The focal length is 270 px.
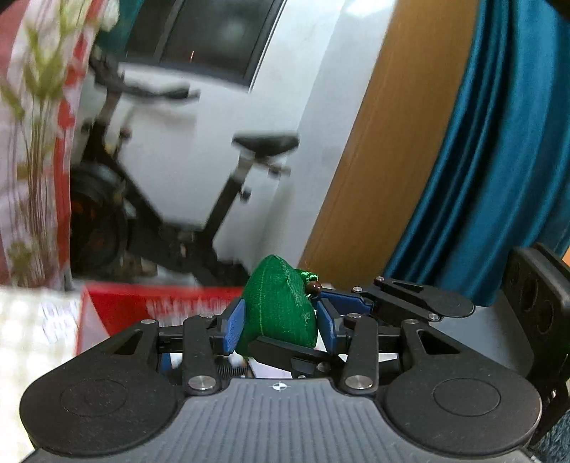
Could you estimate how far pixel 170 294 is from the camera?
1.148 feet

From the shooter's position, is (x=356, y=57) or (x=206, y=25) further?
(x=206, y=25)

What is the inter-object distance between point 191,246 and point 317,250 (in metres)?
0.418

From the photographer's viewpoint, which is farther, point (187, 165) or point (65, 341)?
point (187, 165)

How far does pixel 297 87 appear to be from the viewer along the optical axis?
3.655 feet

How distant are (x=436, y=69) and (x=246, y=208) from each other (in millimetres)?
1062

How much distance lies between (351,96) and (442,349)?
2.923 ft

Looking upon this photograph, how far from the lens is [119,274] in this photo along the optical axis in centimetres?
114.7

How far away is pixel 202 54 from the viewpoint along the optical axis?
3.409ft

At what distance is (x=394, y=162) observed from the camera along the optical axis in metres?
0.718

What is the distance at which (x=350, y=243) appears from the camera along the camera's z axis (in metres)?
0.819

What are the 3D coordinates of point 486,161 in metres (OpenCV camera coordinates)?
(0.631, -0.246, 0.611)

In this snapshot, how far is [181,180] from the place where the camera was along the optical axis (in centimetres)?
118.8

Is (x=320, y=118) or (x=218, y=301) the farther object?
(x=320, y=118)

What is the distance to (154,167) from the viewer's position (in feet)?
3.691

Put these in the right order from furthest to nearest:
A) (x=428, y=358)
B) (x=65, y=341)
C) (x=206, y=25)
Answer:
(x=206, y=25) → (x=65, y=341) → (x=428, y=358)

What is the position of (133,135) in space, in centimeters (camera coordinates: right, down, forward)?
(-68.3, -49.6, 103.5)

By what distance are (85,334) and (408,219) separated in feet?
2.945

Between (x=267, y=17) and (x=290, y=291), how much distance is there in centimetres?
143.9

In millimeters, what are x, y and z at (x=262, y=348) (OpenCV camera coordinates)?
(-9, 54, 129)

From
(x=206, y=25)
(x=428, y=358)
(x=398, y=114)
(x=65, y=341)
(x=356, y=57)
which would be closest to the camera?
(x=428, y=358)

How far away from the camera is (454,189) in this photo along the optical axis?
0.740 m

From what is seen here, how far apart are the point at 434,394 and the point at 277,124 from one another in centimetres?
128.6
